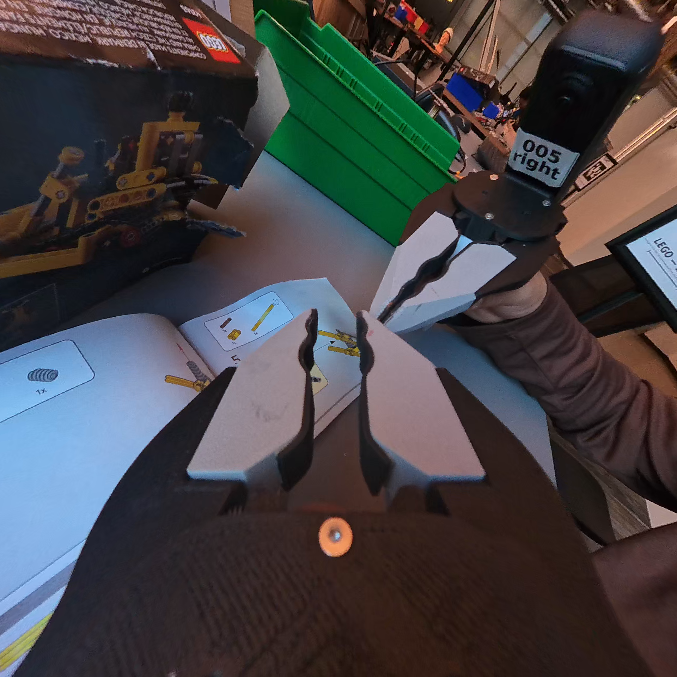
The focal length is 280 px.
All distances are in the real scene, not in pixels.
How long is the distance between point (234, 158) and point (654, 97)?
707.2cm

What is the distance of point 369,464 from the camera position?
0.245ft

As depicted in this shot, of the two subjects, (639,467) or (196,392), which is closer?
(196,392)

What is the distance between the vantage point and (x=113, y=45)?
73 millimetres

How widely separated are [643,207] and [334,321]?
5520 millimetres

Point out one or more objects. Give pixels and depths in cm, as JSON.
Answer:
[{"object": "green bin", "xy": [348, 128], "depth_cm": 28.5}, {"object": "open instruction booklet", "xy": [121, 366], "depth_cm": 11.6}, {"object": "framed sheet", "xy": [652, 256], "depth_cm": 57.5}, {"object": "torn black lego box", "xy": [110, 146], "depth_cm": 8.8}]

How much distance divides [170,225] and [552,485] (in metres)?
0.183

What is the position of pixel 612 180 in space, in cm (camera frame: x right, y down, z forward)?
(408.1, -235.7, 423.4)

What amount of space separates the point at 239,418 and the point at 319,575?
0.043 metres

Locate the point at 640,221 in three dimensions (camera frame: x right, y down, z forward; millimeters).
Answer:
(3892, -1511, 3661)

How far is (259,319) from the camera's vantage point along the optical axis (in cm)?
19.9

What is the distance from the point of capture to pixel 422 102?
656 millimetres

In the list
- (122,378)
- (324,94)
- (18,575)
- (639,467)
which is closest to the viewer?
(18,575)

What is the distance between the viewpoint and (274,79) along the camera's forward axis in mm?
144

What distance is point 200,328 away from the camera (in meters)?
0.172

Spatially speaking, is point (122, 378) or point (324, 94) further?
point (324, 94)

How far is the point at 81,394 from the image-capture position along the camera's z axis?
4.10 inches

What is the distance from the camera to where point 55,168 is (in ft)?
0.260
